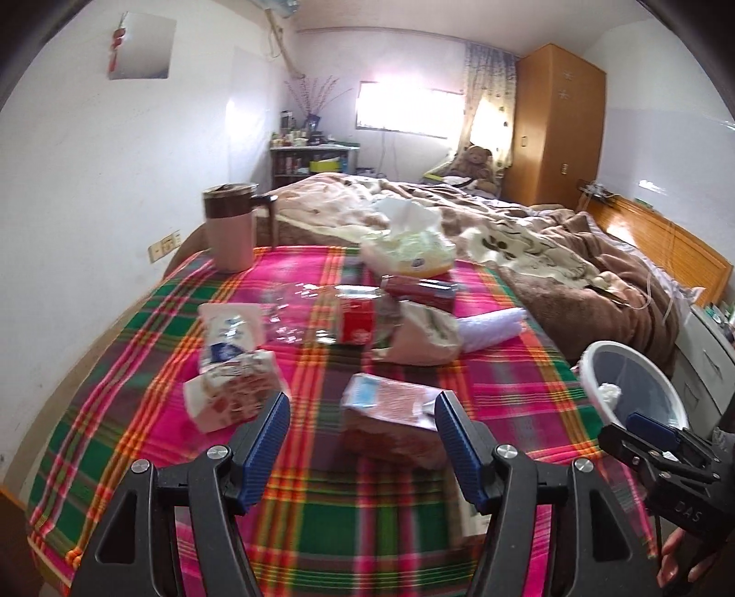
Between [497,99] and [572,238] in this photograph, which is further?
[497,99]

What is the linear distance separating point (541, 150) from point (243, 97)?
2189 millimetres

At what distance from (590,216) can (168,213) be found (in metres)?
2.53

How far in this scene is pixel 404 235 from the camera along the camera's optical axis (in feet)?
1.35

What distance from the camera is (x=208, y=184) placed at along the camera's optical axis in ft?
4.54

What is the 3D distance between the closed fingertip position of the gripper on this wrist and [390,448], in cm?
7.2

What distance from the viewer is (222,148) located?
139.0cm

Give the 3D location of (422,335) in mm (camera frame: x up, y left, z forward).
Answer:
(-11, -50, 244)

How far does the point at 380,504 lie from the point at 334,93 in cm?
296.7

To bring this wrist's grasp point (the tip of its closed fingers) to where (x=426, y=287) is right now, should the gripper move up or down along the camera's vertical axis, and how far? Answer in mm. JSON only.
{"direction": "up", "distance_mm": 74}

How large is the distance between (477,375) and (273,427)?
233mm

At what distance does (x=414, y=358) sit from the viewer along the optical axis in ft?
0.85

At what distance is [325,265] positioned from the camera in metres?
0.44

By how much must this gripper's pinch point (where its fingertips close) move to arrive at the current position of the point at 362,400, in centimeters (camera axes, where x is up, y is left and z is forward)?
(-1.5, 0.1, 4.6)

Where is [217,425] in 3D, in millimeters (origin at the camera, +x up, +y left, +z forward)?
(-80, 116, 190)

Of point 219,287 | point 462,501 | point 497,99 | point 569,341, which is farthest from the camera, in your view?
point 497,99

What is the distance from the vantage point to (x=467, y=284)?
17.10 inches

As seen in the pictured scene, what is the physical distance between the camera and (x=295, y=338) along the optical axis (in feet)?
0.97

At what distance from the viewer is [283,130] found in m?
2.08

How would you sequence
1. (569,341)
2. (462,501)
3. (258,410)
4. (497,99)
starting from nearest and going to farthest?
(462,501) → (258,410) → (569,341) → (497,99)

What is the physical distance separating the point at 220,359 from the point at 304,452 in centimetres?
9.7

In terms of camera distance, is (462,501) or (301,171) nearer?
(462,501)

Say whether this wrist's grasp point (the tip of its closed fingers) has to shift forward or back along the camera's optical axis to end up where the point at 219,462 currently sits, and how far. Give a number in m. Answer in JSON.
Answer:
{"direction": "back", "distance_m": 0.064}

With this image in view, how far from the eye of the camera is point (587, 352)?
0.31 metres

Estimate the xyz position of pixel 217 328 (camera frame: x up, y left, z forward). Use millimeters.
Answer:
(-5, 127, 221)

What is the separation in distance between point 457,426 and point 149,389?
27.0cm

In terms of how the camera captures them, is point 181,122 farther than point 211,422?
Yes
